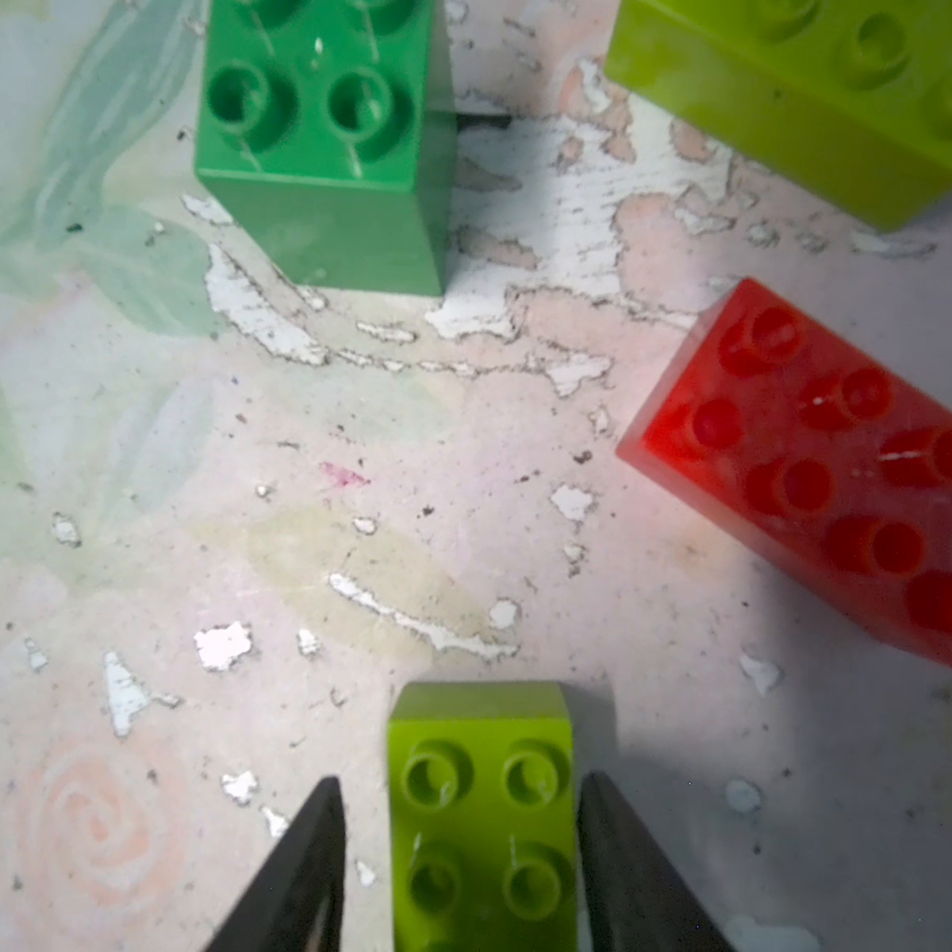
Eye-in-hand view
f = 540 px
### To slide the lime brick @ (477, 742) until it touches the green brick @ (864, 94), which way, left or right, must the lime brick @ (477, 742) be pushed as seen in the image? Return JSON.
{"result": "right"}

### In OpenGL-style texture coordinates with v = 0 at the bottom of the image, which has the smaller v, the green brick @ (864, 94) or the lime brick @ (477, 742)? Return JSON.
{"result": "the lime brick"}

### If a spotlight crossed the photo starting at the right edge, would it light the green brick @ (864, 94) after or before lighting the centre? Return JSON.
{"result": "before"}

